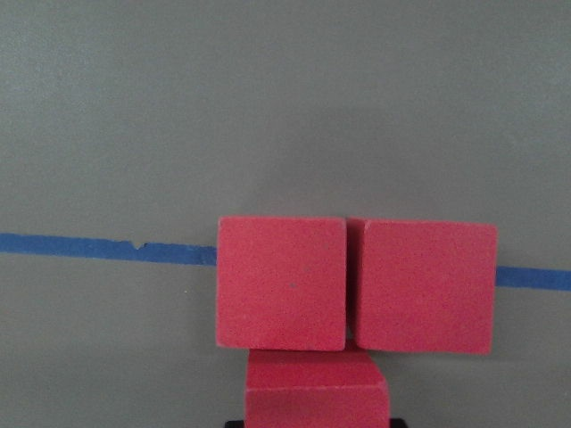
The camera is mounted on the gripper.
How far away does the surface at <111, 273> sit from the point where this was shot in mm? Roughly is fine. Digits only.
209

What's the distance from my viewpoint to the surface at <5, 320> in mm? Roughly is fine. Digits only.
210

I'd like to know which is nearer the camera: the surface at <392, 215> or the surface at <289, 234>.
surface at <289, 234>

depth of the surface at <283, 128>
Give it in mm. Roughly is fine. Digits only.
207

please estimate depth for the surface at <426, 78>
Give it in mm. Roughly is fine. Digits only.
206

